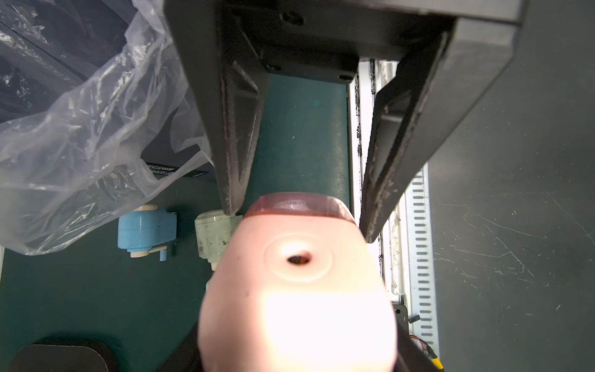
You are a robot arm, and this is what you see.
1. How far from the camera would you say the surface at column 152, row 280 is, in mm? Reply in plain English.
Along the camera's viewing axis, the surface at column 152, row 280 is 402 millimetres out.
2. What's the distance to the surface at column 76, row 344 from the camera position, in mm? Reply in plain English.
The surface at column 76, row 344 is at a depth of 391 millimetres.
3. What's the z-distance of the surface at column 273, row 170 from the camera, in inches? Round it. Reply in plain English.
Along the camera's viewing axis, the surface at column 273, row 170 is 16 inches out.
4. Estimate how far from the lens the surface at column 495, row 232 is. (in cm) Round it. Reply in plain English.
Along the camera's viewing axis, the surface at column 495, row 232 is 34 centimetres out.
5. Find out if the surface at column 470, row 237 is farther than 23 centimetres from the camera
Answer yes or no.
yes
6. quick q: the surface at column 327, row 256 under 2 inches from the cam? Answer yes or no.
no
